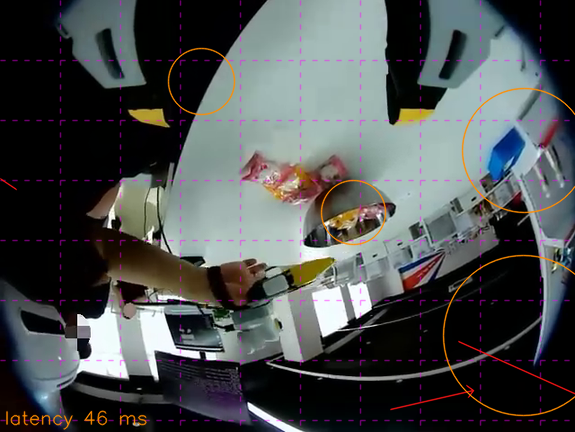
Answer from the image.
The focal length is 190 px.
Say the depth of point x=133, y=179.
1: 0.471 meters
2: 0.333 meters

2: 0.333 meters

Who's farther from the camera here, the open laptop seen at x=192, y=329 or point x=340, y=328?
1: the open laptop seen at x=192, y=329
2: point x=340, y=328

2: point x=340, y=328

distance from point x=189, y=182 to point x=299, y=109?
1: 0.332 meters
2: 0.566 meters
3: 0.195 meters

3: 0.195 meters

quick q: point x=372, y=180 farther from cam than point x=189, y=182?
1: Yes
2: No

1: Yes

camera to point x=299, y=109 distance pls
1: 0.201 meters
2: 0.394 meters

1: 0.201 meters

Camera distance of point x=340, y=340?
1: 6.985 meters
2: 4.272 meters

2: 4.272 meters

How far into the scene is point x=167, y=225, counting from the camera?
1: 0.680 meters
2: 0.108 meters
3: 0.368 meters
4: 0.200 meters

3: 0.368 meters

